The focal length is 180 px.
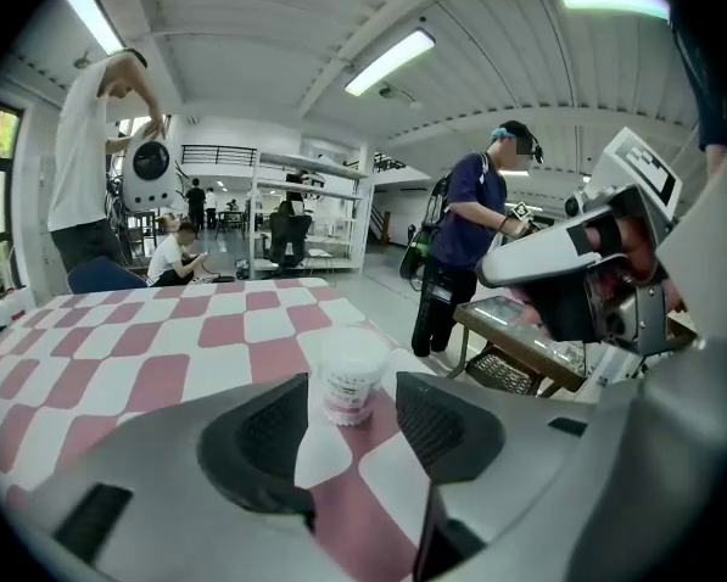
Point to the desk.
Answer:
(116, 346)

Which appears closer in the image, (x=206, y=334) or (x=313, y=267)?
(x=206, y=334)

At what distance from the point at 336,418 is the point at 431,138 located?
3.958m

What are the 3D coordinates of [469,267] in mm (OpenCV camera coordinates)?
(651, -144, 1042)

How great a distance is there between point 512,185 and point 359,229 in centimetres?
469.9

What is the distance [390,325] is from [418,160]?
13.251 ft

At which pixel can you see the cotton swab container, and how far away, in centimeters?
[348,375], 11.7 centimeters

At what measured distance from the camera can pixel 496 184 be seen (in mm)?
832

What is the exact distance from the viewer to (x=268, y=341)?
226mm

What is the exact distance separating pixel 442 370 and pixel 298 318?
1406 mm

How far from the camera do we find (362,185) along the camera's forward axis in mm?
3354

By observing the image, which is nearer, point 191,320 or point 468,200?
point 191,320

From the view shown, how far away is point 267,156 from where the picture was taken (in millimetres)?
2084

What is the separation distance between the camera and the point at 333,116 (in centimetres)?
251.3

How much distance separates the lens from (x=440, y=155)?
3.371m

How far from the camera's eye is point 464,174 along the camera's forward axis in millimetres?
814

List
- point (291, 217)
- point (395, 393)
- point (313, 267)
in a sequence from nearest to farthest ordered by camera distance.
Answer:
1. point (395, 393)
2. point (291, 217)
3. point (313, 267)

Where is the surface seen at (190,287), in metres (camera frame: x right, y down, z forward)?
(-0.385, -0.005, 0.317)

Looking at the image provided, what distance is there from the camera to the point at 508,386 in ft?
2.568
